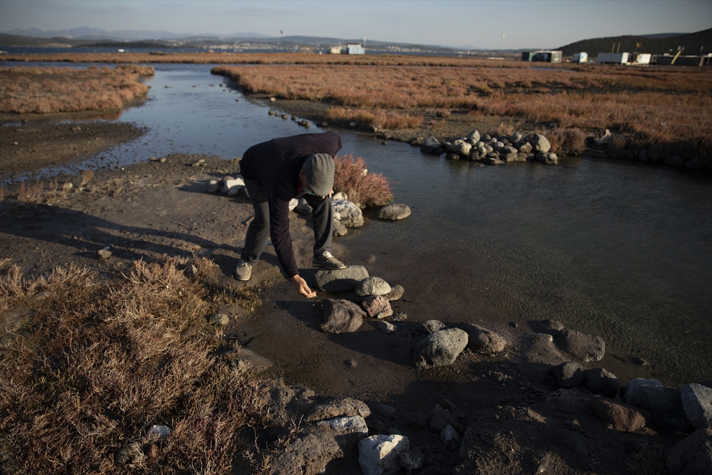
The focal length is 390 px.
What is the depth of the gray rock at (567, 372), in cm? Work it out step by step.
Opposite edges: (556, 380), (582, 368)
True span ≈ 23.5 cm
Span in the image = sqrt((582 - 556)^2 + (380 - 368)^2) = 29 px
Distance = focal length * true span / span in the image = 390 * 23.5 / 29 = 316.0 cm
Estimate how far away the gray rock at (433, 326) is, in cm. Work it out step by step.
Opposite edges: (421, 324), (445, 327)
True span ≈ 24.4 cm
Span in the image = sqrt((445 - 421)^2 + (327 - 324)^2) = 24 px
Distance = focal length * true span / span in the image = 390 * 24.4 / 24 = 396.5 cm
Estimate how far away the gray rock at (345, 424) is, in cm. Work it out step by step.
Opposite edges: (316, 423), (366, 425)
True span ≈ 34.0 cm
Span in the image = sqrt((366 - 316)^2 + (425 - 423)^2) = 50 px
Distance = focal length * true span / span in the image = 390 * 34.0 / 50 = 265.2 cm
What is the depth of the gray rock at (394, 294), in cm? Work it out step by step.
Opposite edges: (402, 286), (388, 300)
True span ≈ 23.1 cm
Span in the image = sqrt((402 - 388)^2 + (300 - 286)^2) = 20 px
Distance = focal length * true span / span in the image = 390 * 23.1 / 20 = 450.4 cm
